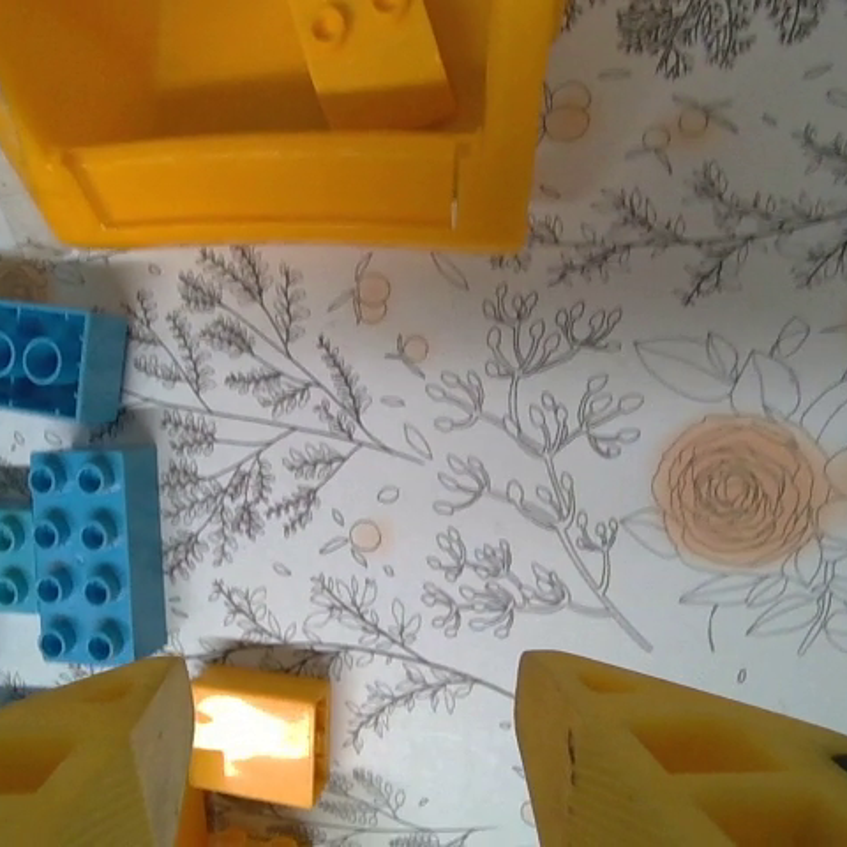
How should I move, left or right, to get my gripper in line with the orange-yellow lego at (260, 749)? left
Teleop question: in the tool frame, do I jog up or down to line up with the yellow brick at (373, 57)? up
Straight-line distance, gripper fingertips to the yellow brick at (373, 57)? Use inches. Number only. 5.9
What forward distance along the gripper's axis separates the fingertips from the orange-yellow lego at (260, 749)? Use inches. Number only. 2.6
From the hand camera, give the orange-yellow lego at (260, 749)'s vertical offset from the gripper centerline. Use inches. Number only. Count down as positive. 3.6
